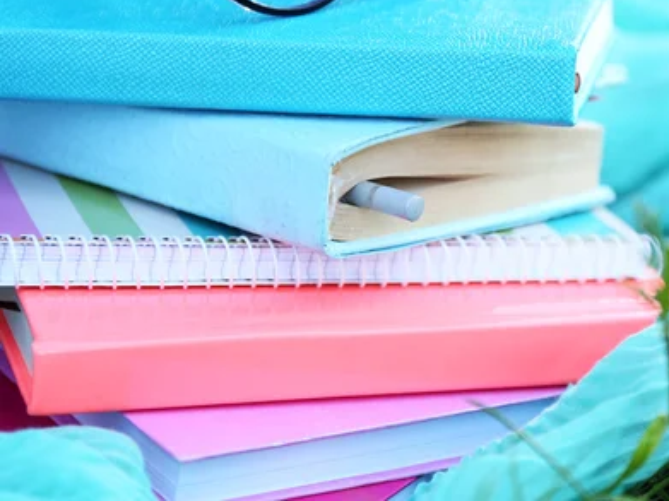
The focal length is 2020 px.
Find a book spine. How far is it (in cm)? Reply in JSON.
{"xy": [319, 365], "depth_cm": 51.8}
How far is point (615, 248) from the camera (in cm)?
56.0
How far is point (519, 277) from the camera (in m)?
0.551
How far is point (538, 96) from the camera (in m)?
0.528
